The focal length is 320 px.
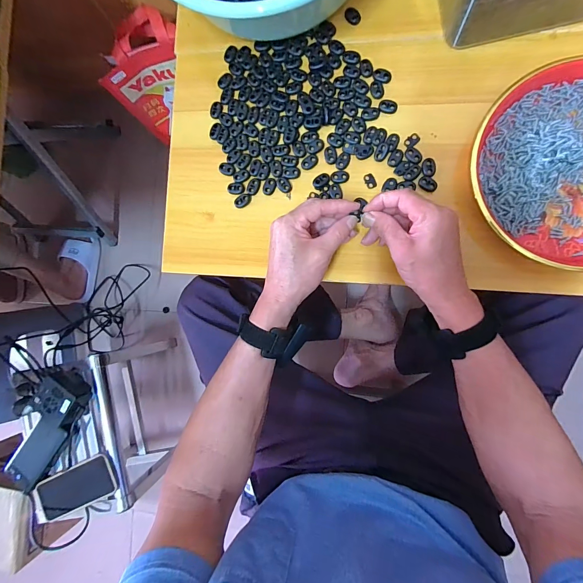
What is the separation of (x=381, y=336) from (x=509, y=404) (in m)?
0.414

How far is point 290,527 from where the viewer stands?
12.51 inches

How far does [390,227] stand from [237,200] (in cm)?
19.2

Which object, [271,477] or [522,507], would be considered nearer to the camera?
[522,507]

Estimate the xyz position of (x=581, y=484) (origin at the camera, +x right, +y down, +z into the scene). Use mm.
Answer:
(254, 169, 279)

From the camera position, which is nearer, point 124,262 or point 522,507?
point 522,507

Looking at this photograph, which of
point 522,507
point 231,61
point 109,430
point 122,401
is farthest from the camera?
point 122,401

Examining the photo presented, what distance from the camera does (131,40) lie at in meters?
0.631

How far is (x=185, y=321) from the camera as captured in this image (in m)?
0.591

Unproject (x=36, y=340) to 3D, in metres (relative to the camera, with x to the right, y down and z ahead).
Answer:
(-0.719, 0.137, 0.901)

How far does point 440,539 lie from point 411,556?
0.176 ft

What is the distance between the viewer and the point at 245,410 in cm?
34.1

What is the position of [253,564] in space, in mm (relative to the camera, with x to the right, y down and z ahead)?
(-32, 227, 266)

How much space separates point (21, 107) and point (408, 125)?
940 mm

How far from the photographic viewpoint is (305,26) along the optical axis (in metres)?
0.382

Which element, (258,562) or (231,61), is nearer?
(258,562)

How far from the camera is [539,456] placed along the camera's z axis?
29.0 centimetres

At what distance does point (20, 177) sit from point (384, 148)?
96.7 cm

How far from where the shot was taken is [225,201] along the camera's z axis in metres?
0.408

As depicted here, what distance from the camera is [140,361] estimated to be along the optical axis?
2.860 ft

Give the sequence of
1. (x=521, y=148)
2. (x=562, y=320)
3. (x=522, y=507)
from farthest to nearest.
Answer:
(x=562, y=320), (x=521, y=148), (x=522, y=507)

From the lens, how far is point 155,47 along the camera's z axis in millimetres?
653

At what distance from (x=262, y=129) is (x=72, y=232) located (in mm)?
768
